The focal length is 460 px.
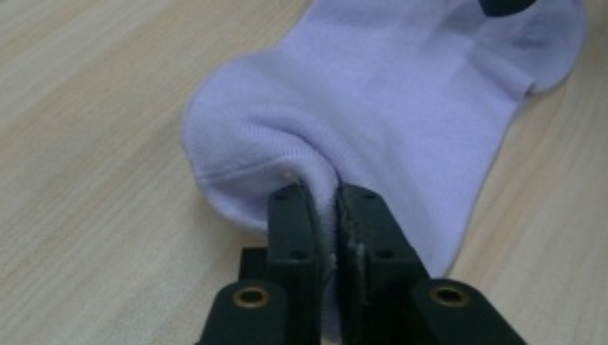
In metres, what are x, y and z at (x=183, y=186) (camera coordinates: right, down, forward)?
(-0.037, 0.004, 0.140)

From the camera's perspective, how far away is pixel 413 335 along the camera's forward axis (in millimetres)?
66

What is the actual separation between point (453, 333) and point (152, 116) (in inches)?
4.77

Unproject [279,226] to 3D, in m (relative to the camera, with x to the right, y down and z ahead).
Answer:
(-0.005, 0.010, 0.086)

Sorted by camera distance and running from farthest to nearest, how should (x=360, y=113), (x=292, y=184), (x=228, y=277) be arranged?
(x=360, y=113), (x=228, y=277), (x=292, y=184)

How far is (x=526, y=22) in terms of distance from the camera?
0.614ft

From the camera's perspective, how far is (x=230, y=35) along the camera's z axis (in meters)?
0.174

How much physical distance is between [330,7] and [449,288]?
0.141 meters

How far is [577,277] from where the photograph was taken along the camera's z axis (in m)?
0.144

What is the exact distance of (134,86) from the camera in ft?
0.513

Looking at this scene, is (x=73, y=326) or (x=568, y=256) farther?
(x=568, y=256)

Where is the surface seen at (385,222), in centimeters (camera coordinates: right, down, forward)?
(1.5, 0.9, 8.7)

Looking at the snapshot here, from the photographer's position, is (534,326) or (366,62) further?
(366,62)

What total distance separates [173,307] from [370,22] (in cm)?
12.8

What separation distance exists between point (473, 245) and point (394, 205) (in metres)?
0.034

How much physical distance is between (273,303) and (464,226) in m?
0.091

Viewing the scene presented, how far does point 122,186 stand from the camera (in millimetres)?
137

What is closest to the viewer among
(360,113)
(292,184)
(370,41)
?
(292,184)

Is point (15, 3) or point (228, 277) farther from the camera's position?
point (15, 3)

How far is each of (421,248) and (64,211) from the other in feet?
0.333

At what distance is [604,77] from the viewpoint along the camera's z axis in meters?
0.192

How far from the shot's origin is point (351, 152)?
11.3cm

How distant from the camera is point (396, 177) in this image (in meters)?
0.139
